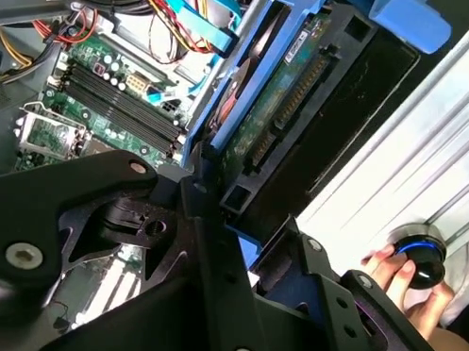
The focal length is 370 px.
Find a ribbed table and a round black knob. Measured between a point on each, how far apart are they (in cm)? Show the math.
Ribbed table: pixel (442, 133), depth ≈ 39.1 cm
Round black knob: pixel (420, 257), depth ≈ 41.8 cm
Offset across the image ≈ 13.5 cm
Depth offset = 41.8 - 39.1 = 2.7 cm
Straight-line distance = √(offset across the image² + depth offset²) = √(13.5² + 2.7²) = 13.8 cm
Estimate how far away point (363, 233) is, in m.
0.465
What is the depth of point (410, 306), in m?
0.478
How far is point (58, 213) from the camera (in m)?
0.081
